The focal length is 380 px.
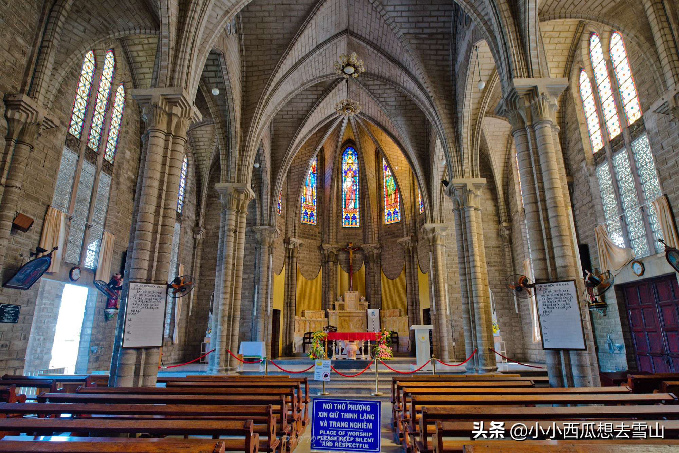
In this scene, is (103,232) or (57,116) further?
(103,232)

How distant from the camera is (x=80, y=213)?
12438mm

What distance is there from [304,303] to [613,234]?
15579mm

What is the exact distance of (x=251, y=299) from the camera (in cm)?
1984

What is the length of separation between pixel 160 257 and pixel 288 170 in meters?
14.3

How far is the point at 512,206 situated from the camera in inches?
735

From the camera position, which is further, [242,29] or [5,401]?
[242,29]

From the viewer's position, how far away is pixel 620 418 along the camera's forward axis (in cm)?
376

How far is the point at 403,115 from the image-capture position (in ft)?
61.4

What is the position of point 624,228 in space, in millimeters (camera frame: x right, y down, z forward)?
(8980, 53, 12000)

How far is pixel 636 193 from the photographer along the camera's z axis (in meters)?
11.5

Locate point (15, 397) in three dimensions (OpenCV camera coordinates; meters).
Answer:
(-4.11, 2.17, 4.84)

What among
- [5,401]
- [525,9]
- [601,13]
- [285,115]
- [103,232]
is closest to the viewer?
[5,401]

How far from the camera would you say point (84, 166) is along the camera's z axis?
501 inches

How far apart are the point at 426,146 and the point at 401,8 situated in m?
6.90

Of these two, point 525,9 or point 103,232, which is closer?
point 525,9

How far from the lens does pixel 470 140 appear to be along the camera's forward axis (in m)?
13.7

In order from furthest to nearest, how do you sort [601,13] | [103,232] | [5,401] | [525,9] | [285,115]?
[285,115] > [103,232] > [601,13] > [525,9] > [5,401]

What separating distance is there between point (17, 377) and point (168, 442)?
6.83m

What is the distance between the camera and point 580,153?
1398cm

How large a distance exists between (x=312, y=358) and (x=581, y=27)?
50.2 feet

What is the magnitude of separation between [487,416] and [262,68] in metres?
14.3

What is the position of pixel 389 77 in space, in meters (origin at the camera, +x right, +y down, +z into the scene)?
(2.16, -6.48, 16.55)
